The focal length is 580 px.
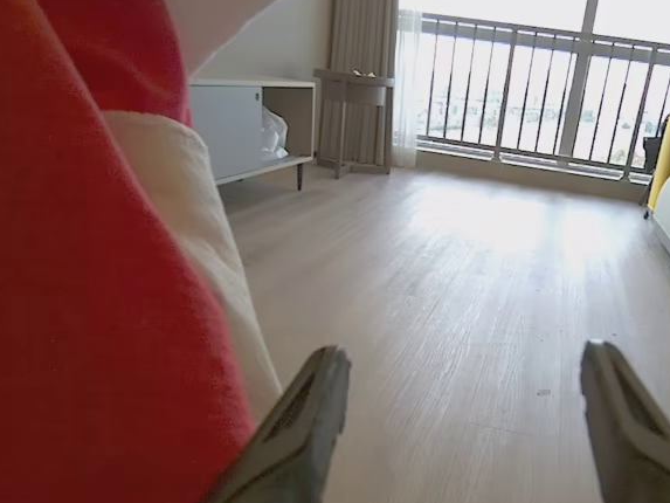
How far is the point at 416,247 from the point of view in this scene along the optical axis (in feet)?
6.794

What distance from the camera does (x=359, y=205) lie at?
102.01 inches

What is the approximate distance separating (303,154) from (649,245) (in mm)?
1560

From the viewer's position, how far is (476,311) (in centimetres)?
154.9

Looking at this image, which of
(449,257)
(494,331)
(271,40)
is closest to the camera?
(494,331)

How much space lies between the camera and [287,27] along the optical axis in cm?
299.5

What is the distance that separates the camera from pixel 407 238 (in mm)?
2179

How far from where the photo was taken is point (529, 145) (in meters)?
3.577

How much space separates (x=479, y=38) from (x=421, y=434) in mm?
3084

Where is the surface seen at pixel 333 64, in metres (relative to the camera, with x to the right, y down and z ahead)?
(0.007, -1.080, 3.475)

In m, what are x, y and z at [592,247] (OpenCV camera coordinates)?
(1.030, -0.016, 2.193)

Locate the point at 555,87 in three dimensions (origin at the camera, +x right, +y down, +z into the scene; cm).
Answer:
(136.3, -102.6, 343.9)

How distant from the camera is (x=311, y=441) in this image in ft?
0.281

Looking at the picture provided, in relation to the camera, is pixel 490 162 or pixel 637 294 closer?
pixel 637 294

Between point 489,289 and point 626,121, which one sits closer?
point 489,289

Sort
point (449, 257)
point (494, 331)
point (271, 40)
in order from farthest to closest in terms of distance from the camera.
1. point (271, 40)
2. point (449, 257)
3. point (494, 331)

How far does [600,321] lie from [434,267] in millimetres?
570

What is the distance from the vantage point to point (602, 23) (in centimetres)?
326.1

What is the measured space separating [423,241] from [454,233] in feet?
0.697

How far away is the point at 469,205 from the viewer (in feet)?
9.024

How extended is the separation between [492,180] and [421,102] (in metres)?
0.691

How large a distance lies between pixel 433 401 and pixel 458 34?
2994 millimetres
